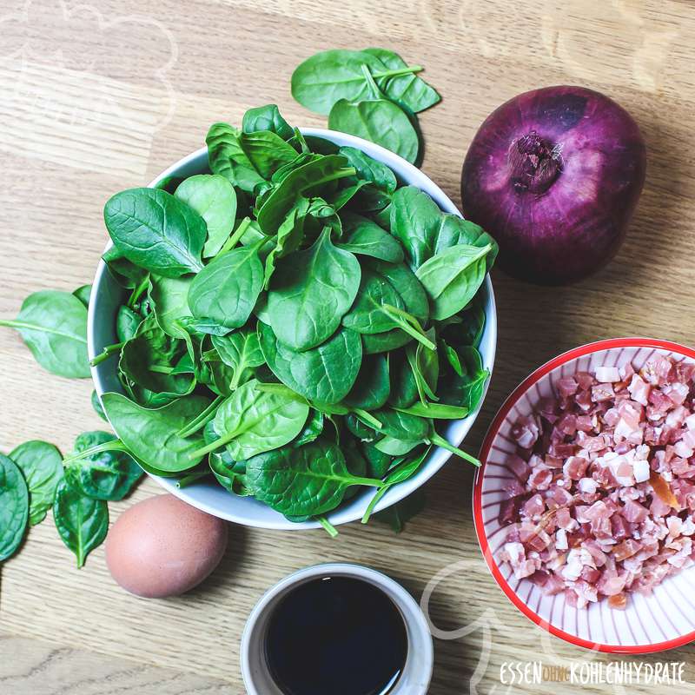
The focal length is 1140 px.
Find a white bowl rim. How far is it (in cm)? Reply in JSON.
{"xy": [434, 454], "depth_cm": 47.9}
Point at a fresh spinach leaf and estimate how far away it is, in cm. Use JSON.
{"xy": [301, 479], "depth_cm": 46.6}
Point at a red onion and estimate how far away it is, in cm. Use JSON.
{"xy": [555, 181], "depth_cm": 51.3}
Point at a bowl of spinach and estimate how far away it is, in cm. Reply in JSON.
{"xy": [292, 324], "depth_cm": 44.4}
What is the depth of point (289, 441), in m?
0.466
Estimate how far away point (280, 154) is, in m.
0.470
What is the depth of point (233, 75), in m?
0.563
